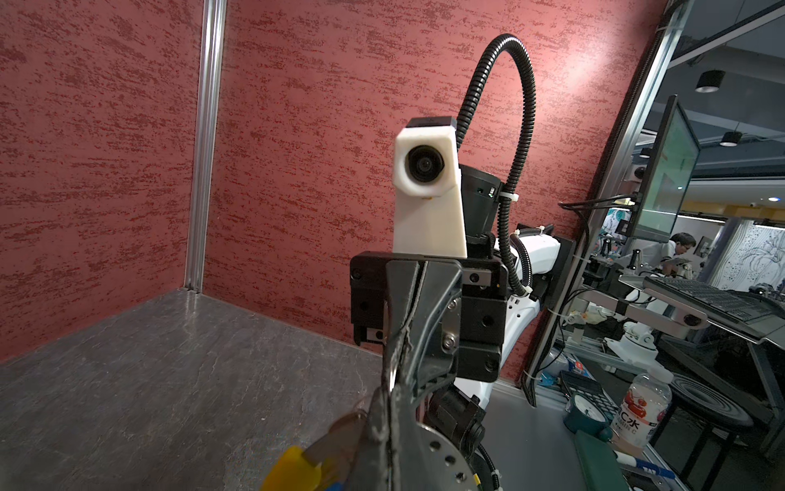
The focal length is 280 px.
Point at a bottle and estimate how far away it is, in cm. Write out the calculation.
Pixel: (645, 408)
Edges: (621, 451), (663, 368)
Size in the image = √((663 − 621)² + (451 − 368)²) = 93 px
True size ≈ 20.0 cm
Depth = focal length × true size ÷ size in the image = 280 × 20.0 ÷ 93 = 60.2 cm
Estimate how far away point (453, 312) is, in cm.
15.9
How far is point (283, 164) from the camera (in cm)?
75.8
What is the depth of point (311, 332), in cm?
76.4
